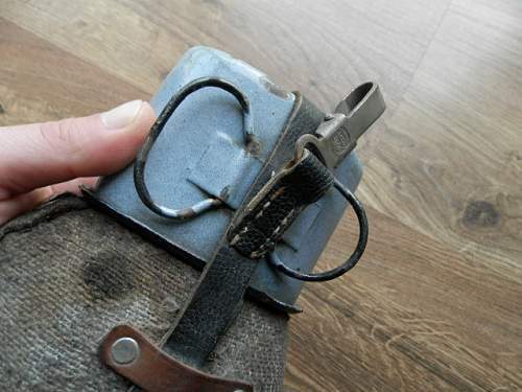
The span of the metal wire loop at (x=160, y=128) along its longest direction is 6 cm.
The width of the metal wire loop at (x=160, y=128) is 4 cm.
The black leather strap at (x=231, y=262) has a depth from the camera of 32 cm.
